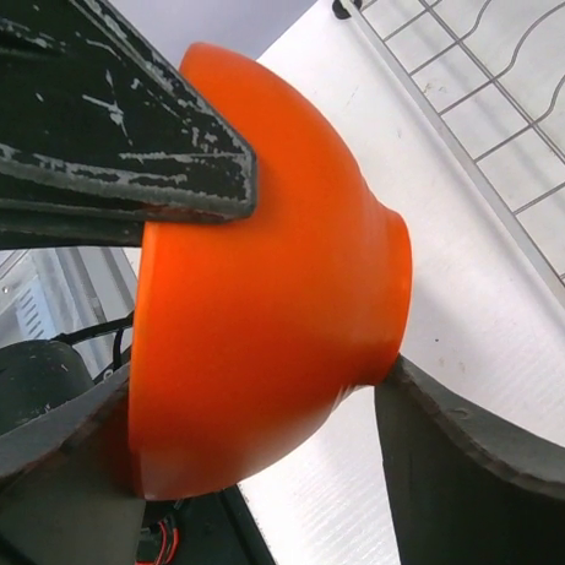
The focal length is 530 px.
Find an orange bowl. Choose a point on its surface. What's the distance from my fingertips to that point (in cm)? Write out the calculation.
Where the fingertips would meet: pixel (269, 362), depth ≈ 14.9 cm
Orange bowl: pixel (273, 305), depth ≈ 9.4 cm
Ahead = object depth - fingertip depth = 9.4 - 14.9 = -5.5 cm
Right of the fingertips ≈ 0.1 cm
Down from the fingertips ≈ -1.7 cm
Straight-line distance = √(ahead² + right² + down²) = √((-5.5)² + 0.1² + (-1.7)²) = 5.8 cm
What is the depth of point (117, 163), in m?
0.076
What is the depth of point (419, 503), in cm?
10.4
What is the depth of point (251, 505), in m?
0.310
